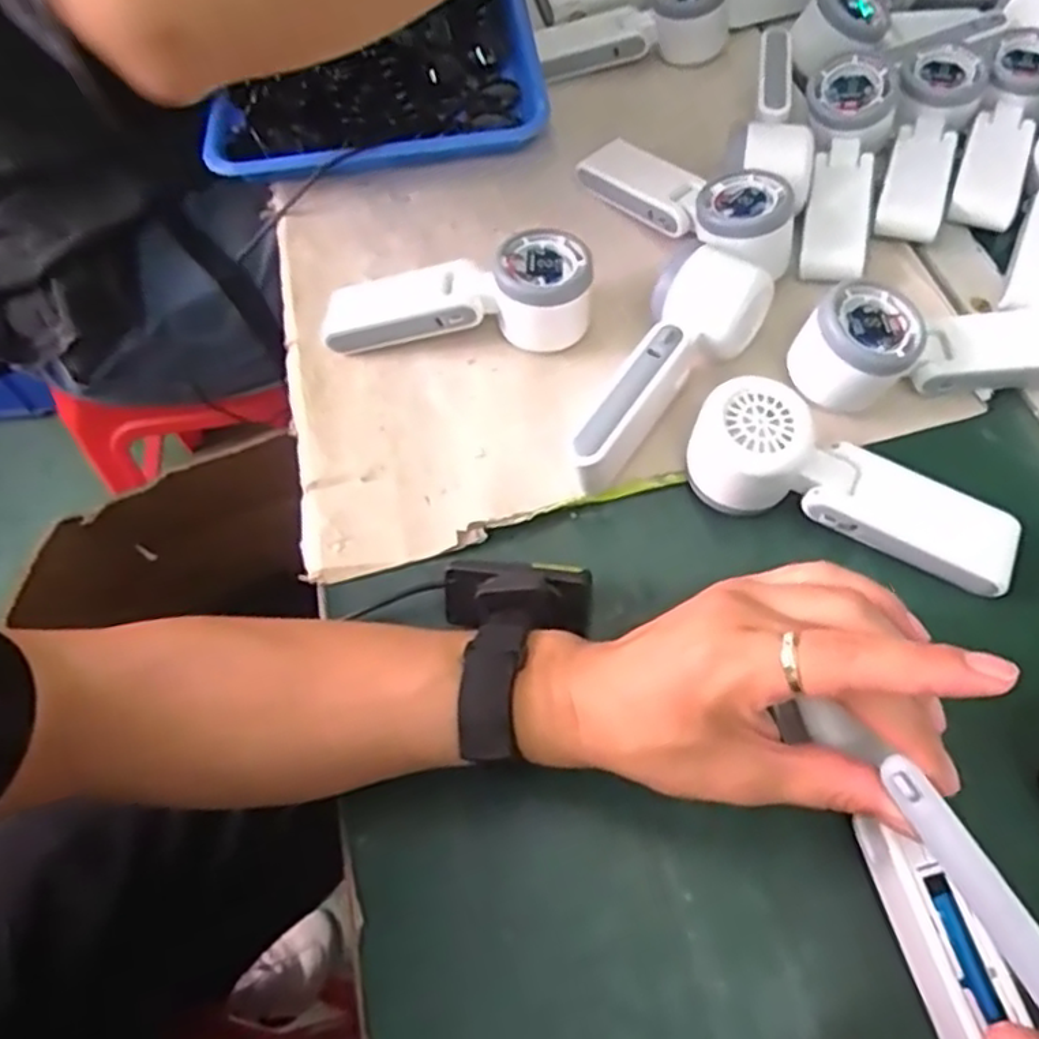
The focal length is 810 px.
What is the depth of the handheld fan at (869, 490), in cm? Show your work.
Opposite edges: (691, 429), (1020, 535)
True size ≈ 17.3 cm
Size in the image = √((1020 − 691)² + (535 − 429)²) = 346 px
Depth = focal length × true size / size in the image = 810 × 17.3 / 346 = 40.5 cm
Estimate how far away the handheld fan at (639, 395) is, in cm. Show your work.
Opposite edges: (727, 253), (595, 495)
True size ≈ 15.5 cm
Size in the image = √((727 − 595)² + (495 − 253)²) = 276 px
Depth = focal length × true size / size in the image = 810 × 15.5 / 276 = 45.5 cm
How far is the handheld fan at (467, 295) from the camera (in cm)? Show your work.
Opposite edges: (331, 296), (591, 295)
True size ≈ 15.9 cm
Size in the image = √((591 − 331)² + (296 − 295)²) = 260 px
Depth = focal length × true size / size in the image = 810 × 15.9 / 260 = 49.5 cm
